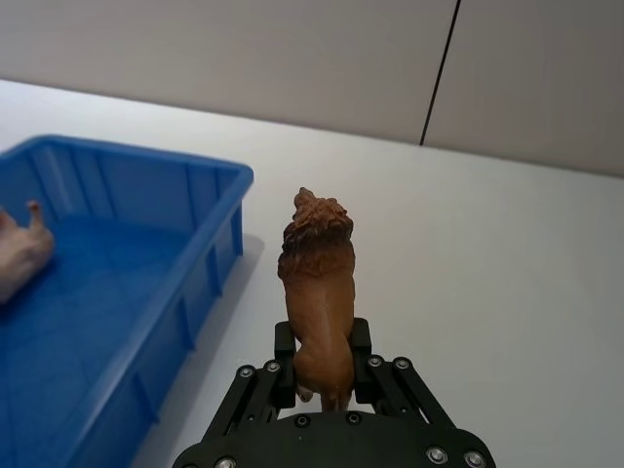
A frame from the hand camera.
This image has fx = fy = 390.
Prompt: Camera distance of the box at (218, 176)? Use meters. Digits only.
Response: 0.286

Prompt: So how far away from us is pixel (384, 136) in this picture? Use meters. Digits only.
Response: 0.520

Prompt: In terms of depth, which comes first from the camera: pixel (161, 312) or pixel (432, 310)?
Response: pixel (161, 312)

Prompt: I'd like the distance from the camera to pixel (82, 266). Use meters. Digits only.
Response: 0.283

Prompt: Work out how far pixel (18, 183) is from the box at (218, 176). Use meters. Digits only.
Response: 0.145

Prompt: What's the camera depth reading for pixel (527, 173)? Use meters. Digits only.
Response: 0.452

